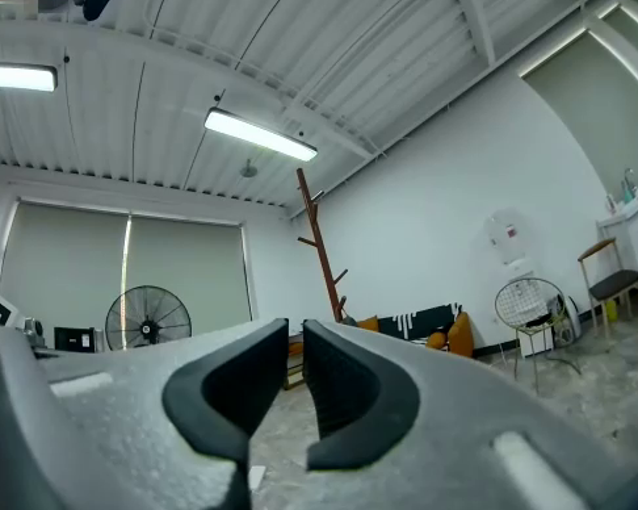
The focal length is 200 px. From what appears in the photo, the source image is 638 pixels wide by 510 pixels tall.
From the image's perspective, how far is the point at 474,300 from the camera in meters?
1.80

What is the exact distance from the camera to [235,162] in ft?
7.11

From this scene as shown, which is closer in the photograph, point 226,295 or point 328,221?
point 226,295

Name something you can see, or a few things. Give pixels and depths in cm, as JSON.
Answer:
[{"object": "stand", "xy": [318, 239], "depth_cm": 84.7}]

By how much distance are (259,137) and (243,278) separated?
7.028 ft

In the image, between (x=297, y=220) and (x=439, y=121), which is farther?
(x=297, y=220)

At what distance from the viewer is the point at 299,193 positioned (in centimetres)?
331.7

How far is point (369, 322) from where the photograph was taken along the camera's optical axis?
2.54 metres

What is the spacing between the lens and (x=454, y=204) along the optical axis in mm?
1903

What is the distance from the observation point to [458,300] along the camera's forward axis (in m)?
1.92

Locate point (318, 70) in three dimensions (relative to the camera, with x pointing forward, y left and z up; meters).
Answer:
(1.261, -0.034, 1.552)

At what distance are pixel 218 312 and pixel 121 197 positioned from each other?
2.05 meters

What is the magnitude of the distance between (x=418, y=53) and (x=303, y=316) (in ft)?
12.30

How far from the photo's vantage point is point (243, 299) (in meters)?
2.87

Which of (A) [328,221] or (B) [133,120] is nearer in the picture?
(B) [133,120]

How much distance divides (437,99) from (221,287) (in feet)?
12.26

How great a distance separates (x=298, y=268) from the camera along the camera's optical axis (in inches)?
138.75

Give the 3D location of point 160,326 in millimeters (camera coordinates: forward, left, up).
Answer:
(1451, 1387, -697)
